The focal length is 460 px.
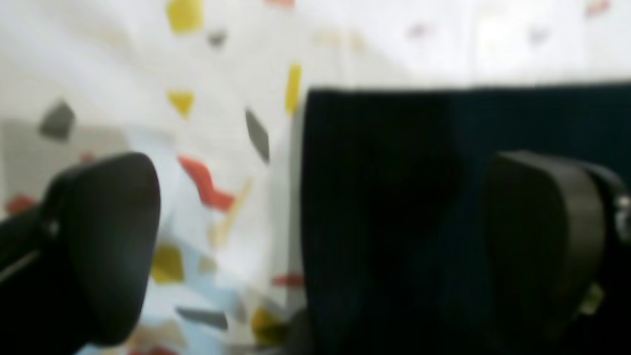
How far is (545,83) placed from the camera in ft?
0.40

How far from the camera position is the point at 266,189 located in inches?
5.19

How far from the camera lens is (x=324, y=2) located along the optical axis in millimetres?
123

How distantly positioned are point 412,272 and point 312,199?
3.2 centimetres

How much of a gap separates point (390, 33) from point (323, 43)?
0.059ft

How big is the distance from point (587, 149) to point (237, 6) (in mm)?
97

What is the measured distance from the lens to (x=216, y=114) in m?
0.13

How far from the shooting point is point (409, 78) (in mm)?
125

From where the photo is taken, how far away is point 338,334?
0.12 m

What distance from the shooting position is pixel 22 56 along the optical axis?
127 millimetres

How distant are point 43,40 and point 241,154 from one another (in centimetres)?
6.0

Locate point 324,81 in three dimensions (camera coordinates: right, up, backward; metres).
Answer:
(0.003, 0.026, -0.127)

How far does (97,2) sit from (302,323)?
0.342 feet

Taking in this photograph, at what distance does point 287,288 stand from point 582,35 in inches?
4.26

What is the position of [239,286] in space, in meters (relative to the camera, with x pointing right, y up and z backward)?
(-0.023, -0.033, -0.137)

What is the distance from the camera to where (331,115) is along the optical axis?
0.12m

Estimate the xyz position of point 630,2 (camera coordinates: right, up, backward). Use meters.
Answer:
(0.084, 0.046, -0.121)

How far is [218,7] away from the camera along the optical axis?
12.5 cm
